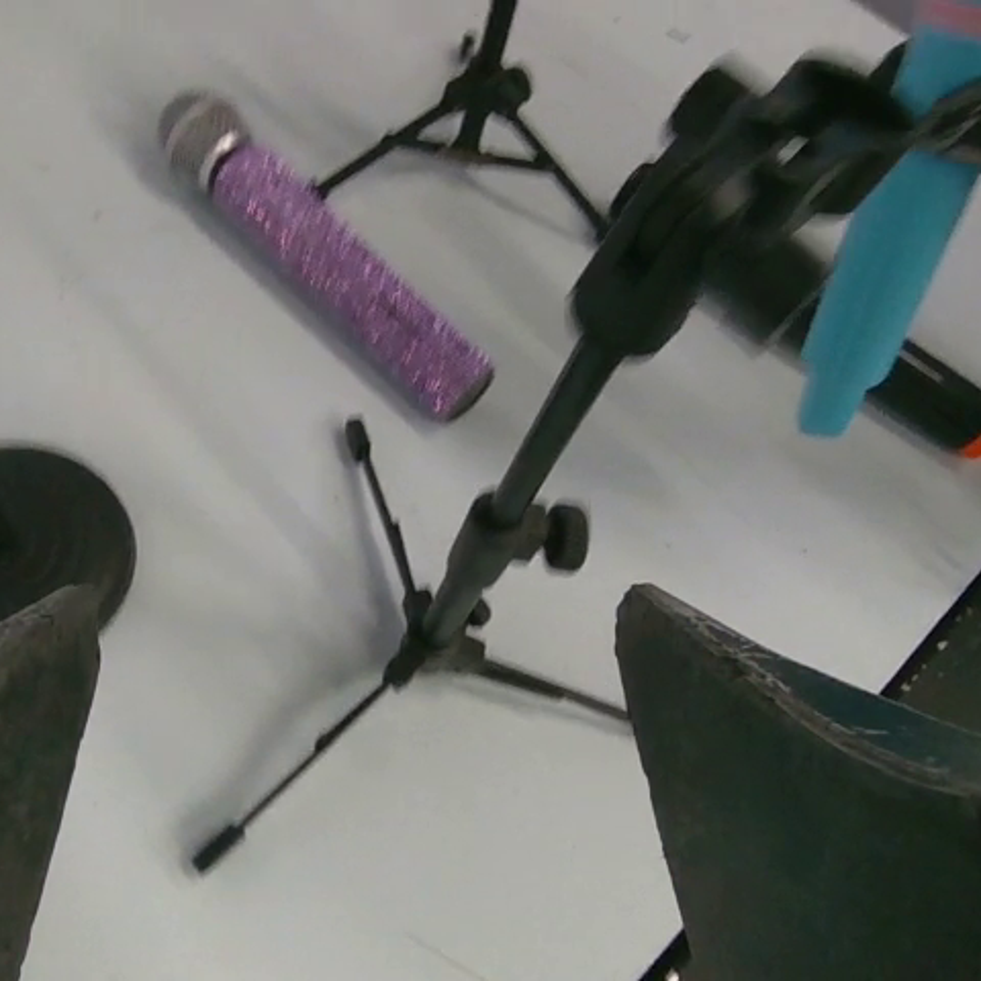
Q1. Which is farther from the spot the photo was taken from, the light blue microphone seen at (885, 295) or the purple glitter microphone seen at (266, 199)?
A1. the purple glitter microphone

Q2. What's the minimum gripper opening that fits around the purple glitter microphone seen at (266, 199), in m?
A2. 0.039 m

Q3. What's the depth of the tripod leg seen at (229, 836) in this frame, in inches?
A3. 13.6 in

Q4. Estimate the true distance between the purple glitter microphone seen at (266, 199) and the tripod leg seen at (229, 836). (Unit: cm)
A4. 31.3 cm

